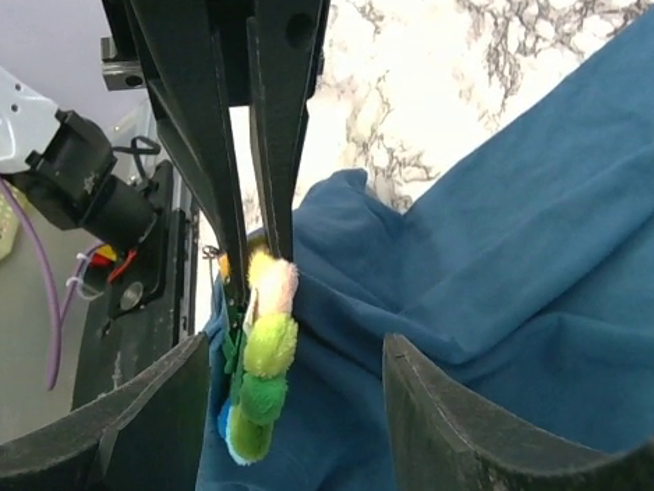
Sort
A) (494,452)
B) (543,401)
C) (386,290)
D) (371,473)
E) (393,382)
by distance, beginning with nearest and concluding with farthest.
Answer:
(494,452) → (393,382) → (543,401) → (371,473) → (386,290)

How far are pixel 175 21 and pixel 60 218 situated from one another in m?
0.41

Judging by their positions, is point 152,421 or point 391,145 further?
point 391,145

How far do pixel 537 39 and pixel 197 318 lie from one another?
1.110ft

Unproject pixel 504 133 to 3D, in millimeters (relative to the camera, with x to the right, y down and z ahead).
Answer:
(116, -74, 365)

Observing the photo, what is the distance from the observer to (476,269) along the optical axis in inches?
11.00

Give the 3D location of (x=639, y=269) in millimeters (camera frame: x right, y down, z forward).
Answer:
(151, 12, 264)

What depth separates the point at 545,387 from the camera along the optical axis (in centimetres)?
26.0

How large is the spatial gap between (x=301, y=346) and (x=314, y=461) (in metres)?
0.06

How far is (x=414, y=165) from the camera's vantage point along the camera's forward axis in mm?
402

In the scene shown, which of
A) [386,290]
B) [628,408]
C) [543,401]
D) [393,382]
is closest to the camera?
[393,382]

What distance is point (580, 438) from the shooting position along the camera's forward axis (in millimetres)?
240

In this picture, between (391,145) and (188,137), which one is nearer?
(188,137)

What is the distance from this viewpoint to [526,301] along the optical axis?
0.26m

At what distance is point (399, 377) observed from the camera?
0.371ft

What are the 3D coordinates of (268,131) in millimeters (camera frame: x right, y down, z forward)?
(-17, -33, 159)

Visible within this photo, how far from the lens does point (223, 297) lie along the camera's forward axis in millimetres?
172

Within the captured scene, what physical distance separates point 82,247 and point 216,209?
0.55 m

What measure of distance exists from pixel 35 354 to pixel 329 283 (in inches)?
17.67

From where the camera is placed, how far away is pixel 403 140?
0.42 metres

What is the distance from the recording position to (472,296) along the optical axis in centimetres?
27.3

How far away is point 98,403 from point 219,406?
0.304 ft

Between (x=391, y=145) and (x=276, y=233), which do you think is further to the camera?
(x=391, y=145)
